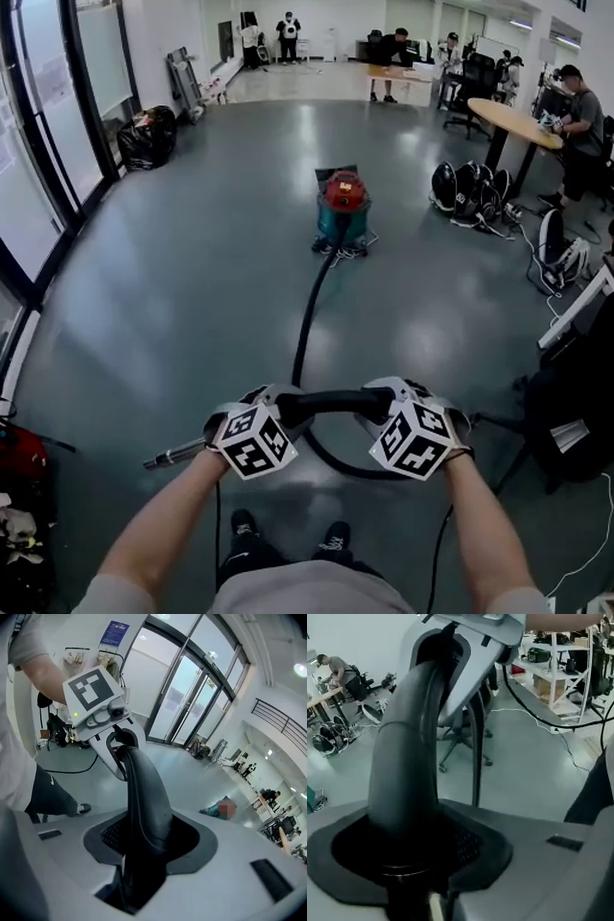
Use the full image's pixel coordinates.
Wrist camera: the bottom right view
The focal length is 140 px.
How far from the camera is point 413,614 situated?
8.214 ft

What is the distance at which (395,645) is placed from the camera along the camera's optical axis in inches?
117.52

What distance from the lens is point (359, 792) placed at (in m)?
1.182

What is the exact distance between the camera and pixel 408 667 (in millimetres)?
117

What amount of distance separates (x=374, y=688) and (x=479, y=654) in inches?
208.15

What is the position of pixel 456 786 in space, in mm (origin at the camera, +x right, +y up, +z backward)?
(-32, -150, -1227)

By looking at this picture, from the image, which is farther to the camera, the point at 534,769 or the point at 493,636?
the point at 534,769

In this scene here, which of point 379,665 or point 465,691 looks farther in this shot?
point 379,665

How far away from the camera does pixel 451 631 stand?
0.110 meters

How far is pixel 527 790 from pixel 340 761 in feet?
6.853

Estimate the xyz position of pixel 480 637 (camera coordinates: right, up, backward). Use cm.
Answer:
(3.0, 11.6, -10.7)

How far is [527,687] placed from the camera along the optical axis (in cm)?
238.1

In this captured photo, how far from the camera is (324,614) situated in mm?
1471

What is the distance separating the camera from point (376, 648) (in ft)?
9.504

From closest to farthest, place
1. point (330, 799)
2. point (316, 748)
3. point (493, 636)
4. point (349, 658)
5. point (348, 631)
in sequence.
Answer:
point (493, 636) → point (330, 799) → point (316, 748) → point (348, 631) → point (349, 658)

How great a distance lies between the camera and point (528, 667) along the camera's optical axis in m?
2.105

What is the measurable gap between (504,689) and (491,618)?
278.3 cm

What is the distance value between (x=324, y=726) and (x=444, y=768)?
1834 millimetres

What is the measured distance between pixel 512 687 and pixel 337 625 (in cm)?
542.3

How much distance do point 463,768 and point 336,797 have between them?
1285 mm

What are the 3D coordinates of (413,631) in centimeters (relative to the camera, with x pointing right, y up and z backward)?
(-3.7, 14.0, -10.4)

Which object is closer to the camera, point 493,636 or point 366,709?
point 493,636

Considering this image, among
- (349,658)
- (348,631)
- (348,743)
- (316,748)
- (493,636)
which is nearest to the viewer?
(493,636)
